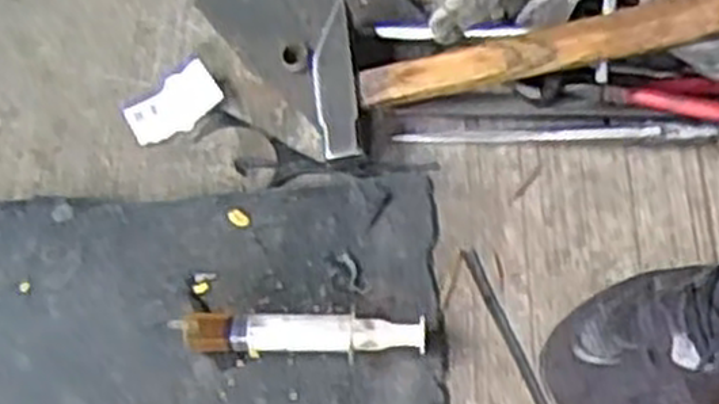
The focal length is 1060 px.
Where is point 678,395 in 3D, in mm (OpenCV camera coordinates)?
(160, 97, 530)

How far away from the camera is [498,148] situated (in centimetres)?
66.0

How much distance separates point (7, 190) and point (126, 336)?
132 mm

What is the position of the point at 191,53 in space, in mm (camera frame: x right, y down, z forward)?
(-109, -97, 694)

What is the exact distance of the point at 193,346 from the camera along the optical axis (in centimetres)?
58.9

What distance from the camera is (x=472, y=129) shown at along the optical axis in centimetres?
66.5

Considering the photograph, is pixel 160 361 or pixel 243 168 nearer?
pixel 160 361

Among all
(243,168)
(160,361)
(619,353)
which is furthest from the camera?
(243,168)

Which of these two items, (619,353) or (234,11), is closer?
(619,353)

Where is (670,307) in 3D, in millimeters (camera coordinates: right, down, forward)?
(161, 54, 548)

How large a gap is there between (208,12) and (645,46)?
288mm

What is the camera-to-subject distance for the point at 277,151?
669mm

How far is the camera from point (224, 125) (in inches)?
26.80

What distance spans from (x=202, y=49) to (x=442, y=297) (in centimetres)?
23.2

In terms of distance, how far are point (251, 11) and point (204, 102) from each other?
7.6cm

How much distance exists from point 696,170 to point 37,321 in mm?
401

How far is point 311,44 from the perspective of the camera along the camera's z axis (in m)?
0.682

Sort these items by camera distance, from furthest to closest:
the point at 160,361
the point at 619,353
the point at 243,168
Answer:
the point at 243,168
the point at 160,361
the point at 619,353

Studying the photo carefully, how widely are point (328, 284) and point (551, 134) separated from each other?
168 millimetres

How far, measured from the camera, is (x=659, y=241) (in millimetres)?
625

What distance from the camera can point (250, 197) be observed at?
65.2cm

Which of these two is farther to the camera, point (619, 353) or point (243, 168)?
point (243, 168)

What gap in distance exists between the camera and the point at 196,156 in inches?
26.35
